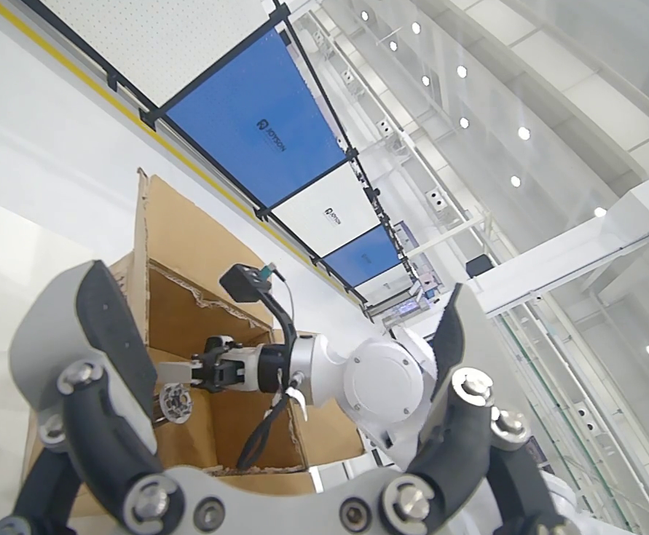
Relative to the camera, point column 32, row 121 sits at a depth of 1.30 m.
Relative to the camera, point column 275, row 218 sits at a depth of 3.56 m.
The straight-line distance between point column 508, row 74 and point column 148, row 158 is 5.87 m.
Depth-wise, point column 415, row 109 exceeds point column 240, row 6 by 5.26 m.
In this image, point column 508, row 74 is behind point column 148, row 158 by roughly 3.65 m.
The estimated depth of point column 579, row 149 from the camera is 5.33 m.
